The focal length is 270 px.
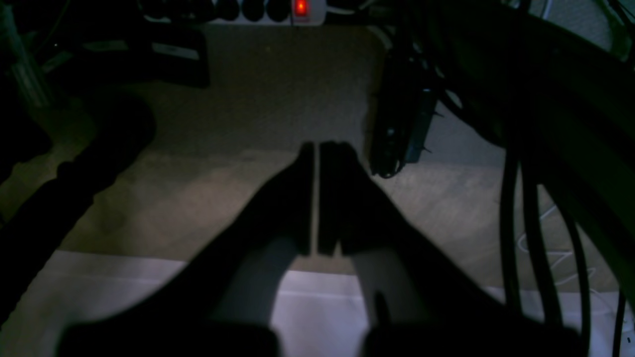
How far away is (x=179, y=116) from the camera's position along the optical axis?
454mm

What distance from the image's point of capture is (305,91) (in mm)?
413

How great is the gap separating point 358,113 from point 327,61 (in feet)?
0.301

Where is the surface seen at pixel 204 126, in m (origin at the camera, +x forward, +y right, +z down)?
(0.461, -0.202, -0.095)

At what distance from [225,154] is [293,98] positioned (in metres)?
0.169

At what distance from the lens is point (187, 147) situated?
488 mm

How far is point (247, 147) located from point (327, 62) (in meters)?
0.202

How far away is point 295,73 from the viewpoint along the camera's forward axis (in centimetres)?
39.8

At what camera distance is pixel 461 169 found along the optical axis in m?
0.480

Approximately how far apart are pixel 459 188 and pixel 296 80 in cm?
35.1

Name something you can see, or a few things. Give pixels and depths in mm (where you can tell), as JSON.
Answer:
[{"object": "pale strip", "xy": [124, 292]}, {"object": "carpeted floor", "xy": [268, 98], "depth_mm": 425}, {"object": "power strip", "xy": [268, 12]}]

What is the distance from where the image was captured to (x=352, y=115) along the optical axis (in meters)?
0.428

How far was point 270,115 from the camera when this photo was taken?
0.440m

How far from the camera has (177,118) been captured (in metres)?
0.457

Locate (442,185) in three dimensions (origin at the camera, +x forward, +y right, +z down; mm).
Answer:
(502, 223, 7)
